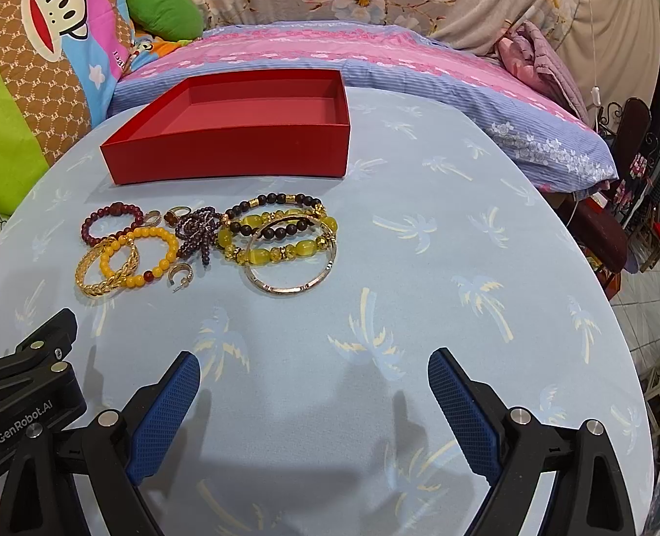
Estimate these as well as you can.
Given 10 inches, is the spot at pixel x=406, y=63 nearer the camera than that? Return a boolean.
False
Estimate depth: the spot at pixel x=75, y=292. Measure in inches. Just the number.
6.6
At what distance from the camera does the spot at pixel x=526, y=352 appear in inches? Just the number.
6.3
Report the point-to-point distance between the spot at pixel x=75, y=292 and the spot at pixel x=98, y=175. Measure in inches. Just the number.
7.2
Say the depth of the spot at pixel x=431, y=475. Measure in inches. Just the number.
4.6
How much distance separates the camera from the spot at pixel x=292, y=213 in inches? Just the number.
8.7
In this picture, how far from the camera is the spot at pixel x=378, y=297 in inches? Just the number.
7.3
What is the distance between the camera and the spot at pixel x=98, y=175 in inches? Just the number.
10.6
